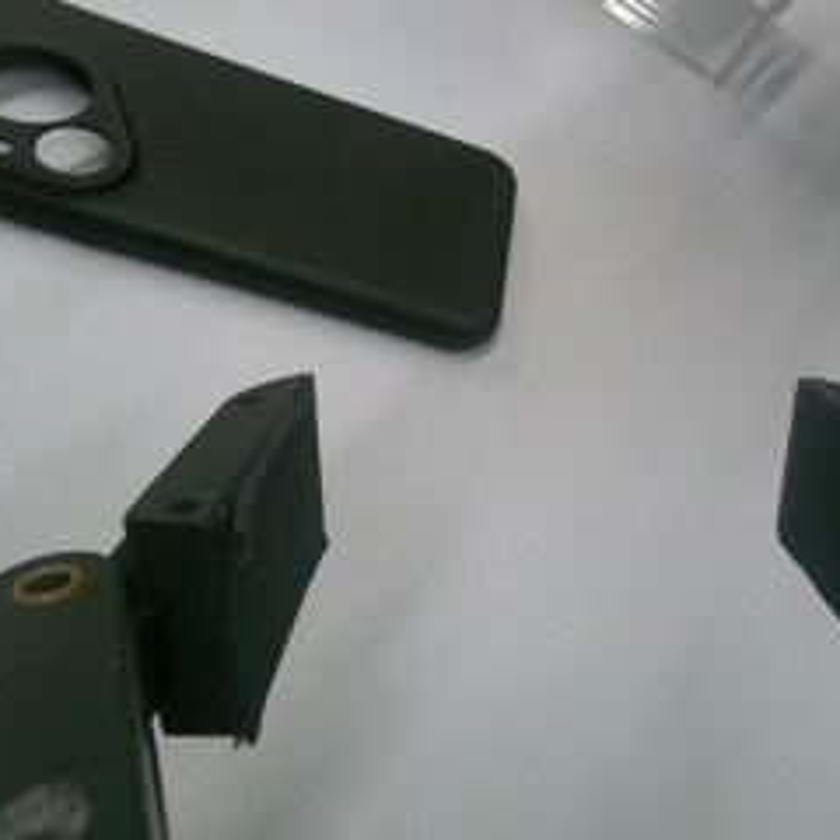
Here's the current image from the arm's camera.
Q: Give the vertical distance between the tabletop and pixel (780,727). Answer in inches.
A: 0 inches
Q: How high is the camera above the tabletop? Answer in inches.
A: 6 inches
